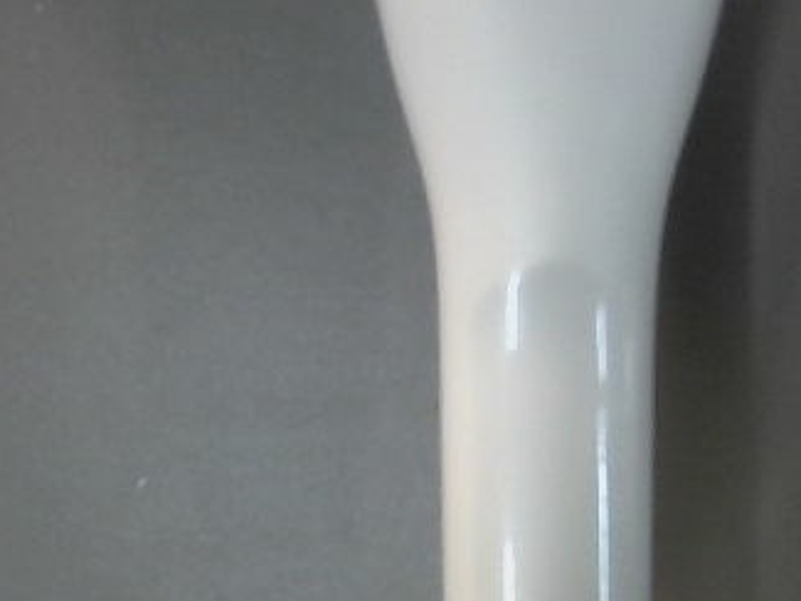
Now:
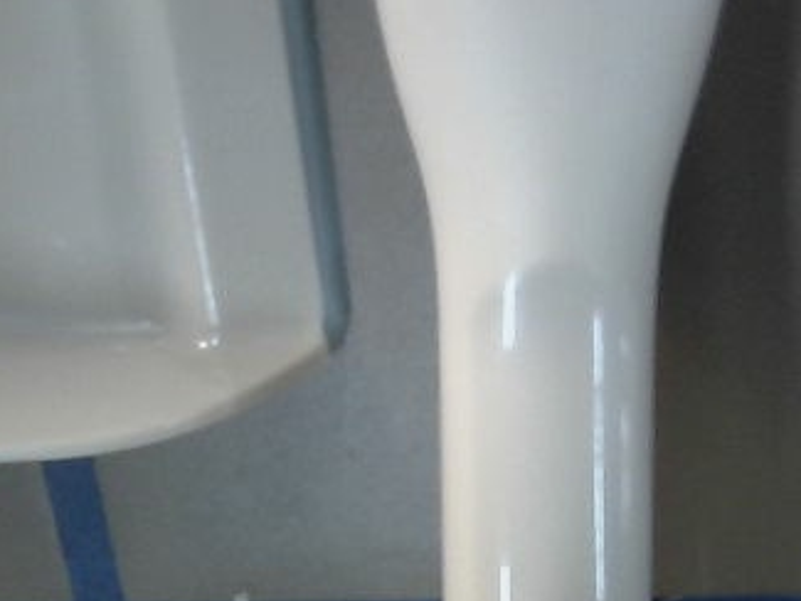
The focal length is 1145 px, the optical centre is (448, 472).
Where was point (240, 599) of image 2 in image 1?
out of view
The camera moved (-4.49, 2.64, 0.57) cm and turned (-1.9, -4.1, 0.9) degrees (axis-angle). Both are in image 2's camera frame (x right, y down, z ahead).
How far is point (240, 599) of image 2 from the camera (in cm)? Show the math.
Match in image 1: out of view, so can't triangulate
Estimated depth ≈ 20.0 cm
